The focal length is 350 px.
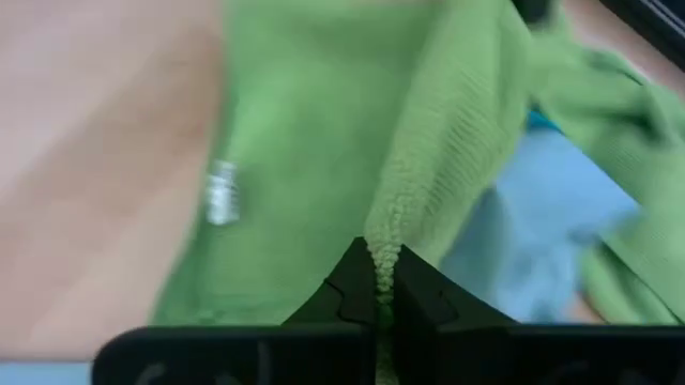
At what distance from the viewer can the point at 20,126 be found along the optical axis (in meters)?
0.152

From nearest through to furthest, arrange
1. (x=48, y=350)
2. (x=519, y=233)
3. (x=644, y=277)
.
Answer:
(x=48, y=350), (x=519, y=233), (x=644, y=277)

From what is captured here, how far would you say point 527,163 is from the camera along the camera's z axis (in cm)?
19.4

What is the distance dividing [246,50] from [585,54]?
0.258m

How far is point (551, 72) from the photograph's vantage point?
25.0cm

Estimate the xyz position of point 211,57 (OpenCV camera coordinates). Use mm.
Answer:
(-73, -75, 187)

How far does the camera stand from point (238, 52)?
0.593 ft

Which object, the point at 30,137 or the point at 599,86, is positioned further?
the point at 599,86

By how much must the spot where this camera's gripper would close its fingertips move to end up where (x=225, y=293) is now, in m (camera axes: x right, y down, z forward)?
(-0.064, 0.025, 0.045)

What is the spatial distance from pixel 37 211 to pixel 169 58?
0.309 feet

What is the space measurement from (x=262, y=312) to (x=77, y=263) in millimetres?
81

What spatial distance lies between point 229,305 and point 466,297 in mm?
118

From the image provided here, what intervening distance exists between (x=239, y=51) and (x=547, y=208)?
0.612 feet

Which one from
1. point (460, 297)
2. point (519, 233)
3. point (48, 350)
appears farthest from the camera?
point (519, 233)

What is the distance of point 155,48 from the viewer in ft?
0.589

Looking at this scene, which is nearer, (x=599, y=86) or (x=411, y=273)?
(x=411, y=273)

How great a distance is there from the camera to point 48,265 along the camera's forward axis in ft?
0.468

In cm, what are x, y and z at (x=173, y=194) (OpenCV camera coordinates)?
(-8.2, -0.1, 16.4)

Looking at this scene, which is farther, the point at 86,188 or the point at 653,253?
the point at 653,253

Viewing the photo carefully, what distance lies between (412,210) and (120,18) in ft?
0.600

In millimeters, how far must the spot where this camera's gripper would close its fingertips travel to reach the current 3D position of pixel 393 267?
25

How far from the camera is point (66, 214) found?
0.149 m

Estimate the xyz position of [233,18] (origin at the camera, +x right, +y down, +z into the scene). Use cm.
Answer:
(-6.0, -9.6, 18.6)

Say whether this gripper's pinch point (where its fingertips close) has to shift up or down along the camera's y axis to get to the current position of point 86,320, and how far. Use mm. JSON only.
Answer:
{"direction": "down", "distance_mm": 33}

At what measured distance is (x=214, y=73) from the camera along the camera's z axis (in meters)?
0.186

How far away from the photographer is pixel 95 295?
5.71 inches

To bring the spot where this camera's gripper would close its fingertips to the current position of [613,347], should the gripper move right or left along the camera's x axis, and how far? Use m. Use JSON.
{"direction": "right", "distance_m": 0.018}
